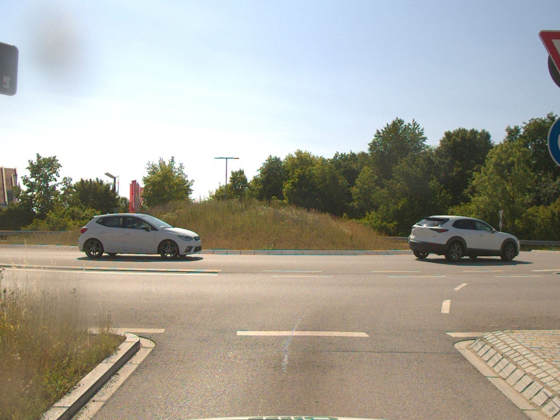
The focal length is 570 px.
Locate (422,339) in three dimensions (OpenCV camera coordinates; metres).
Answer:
(1.69, 1.46, 6.77)

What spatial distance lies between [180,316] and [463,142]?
68603mm

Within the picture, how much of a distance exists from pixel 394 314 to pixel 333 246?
715 inches

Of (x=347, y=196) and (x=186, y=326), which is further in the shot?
(x=347, y=196)

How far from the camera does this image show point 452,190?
68482mm

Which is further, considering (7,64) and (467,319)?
(467,319)

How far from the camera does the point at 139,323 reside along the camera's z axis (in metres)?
7.30

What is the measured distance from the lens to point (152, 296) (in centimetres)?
979

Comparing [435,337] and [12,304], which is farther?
[435,337]

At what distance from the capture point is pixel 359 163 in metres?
77.0

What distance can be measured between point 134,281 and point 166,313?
3.95 meters

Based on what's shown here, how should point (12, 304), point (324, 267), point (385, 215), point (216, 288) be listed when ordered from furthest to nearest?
point (385, 215)
point (324, 267)
point (216, 288)
point (12, 304)

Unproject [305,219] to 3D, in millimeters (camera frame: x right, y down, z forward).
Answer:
(1321, 507, 30004)

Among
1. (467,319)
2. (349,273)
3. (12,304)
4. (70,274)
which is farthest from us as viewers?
(349,273)

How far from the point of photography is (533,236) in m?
48.0

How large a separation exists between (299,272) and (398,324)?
690cm

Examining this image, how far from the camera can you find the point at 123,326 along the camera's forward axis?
706 cm

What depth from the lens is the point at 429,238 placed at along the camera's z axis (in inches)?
758

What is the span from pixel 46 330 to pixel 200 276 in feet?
26.2

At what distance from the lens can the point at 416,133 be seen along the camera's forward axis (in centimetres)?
7523

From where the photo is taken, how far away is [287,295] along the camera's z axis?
1018 centimetres

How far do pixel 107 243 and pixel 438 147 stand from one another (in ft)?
200

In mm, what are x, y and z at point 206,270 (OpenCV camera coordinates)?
(-1839, 1444, 14051)
